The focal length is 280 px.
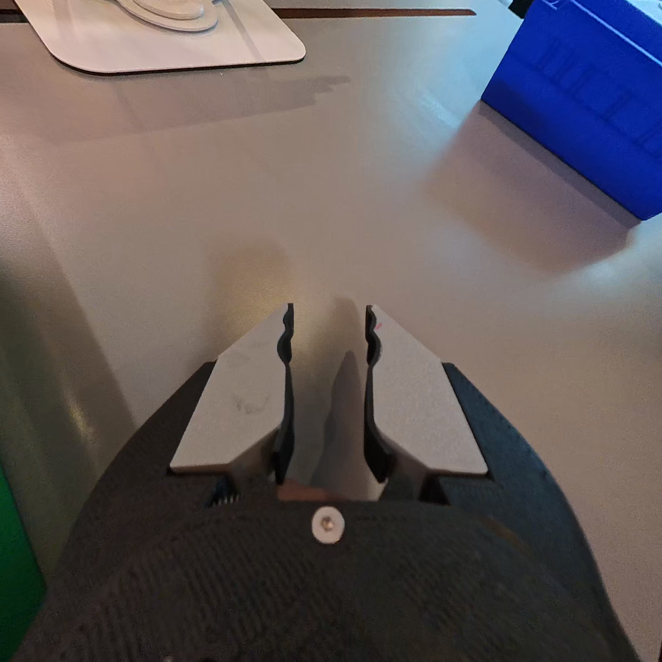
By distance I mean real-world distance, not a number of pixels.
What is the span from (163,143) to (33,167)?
3.02 inches

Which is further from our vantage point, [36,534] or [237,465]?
[36,534]

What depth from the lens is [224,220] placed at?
19.0 cm

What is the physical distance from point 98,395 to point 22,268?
8.1 cm

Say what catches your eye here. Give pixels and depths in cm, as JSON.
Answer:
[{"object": "bin", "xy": [580, 107], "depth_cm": 31.9}]

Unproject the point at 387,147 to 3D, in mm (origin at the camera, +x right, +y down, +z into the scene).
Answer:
(55, -182, 274)

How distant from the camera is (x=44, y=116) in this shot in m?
0.183

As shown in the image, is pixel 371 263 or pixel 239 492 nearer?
pixel 239 492

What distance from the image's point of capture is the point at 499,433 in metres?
0.071

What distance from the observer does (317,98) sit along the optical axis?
0.275 metres

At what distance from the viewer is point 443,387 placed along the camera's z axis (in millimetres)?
84

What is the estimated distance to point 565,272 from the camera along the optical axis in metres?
0.272

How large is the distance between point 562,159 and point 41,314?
1.792ft

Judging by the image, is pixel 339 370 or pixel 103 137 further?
pixel 103 137

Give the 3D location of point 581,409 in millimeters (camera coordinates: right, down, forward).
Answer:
(188, 59, 208)

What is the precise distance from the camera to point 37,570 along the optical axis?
10.4 cm

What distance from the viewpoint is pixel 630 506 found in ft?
0.611

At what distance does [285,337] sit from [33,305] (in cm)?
13.6
